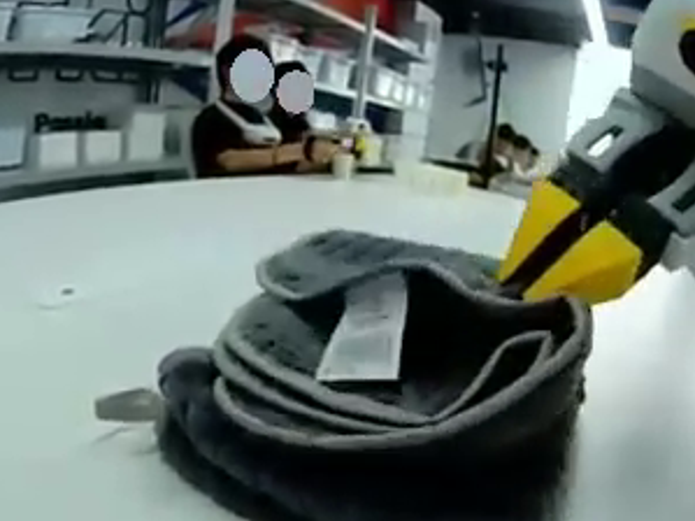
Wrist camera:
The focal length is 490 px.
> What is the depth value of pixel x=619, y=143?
I'd say 19.7 centimetres.
